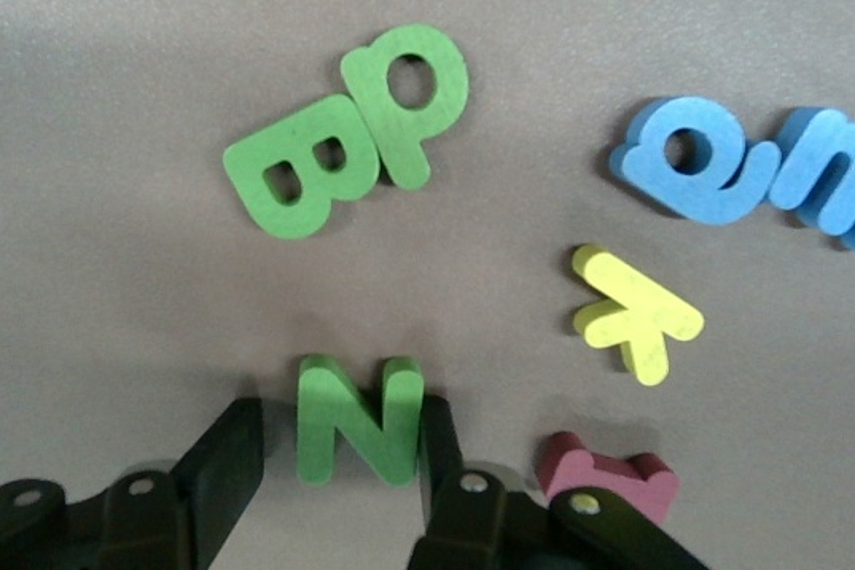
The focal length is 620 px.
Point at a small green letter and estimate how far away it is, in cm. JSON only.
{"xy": [331, 405], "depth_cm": 14.4}
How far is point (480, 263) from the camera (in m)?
0.147
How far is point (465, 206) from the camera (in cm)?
14.3
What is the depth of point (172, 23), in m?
0.132
